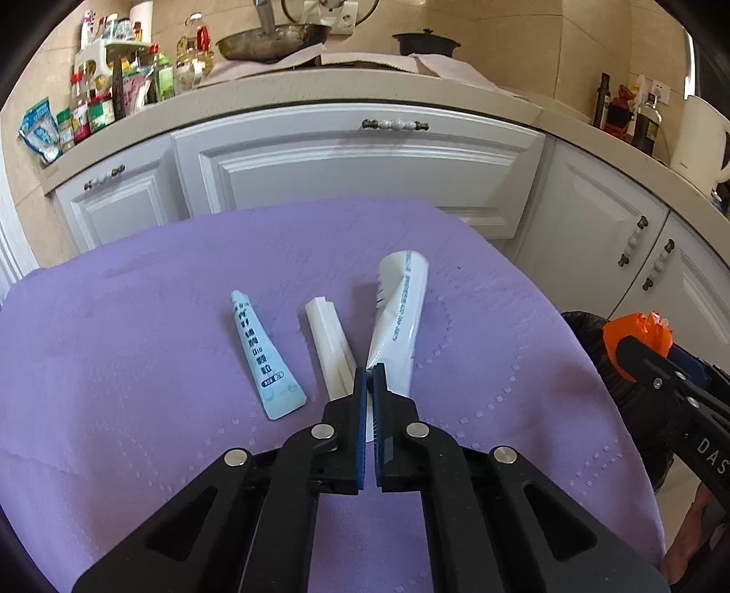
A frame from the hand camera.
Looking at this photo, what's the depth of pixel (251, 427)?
12.7 centimetres.
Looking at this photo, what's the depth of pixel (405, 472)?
6.6 centimetres.
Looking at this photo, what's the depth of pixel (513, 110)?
44.6 centimetres.
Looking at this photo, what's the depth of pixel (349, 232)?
25.9 centimetres.
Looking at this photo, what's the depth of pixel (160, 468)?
10.1 centimetres.
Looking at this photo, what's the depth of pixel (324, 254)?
23.4 centimetres.
